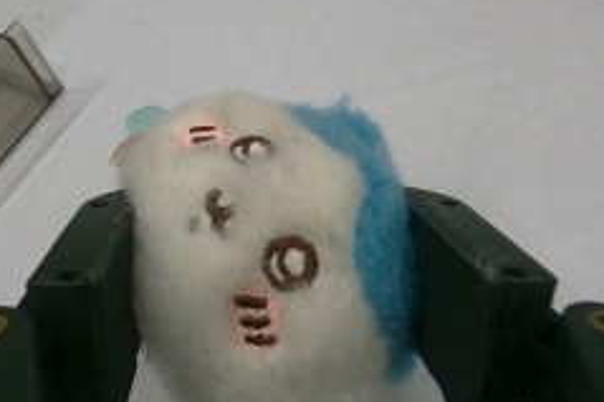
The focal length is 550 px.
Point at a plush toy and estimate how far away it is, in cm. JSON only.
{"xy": [274, 274], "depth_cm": 8.9}
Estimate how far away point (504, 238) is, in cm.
8.6
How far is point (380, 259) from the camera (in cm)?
9.3
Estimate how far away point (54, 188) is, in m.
0.18
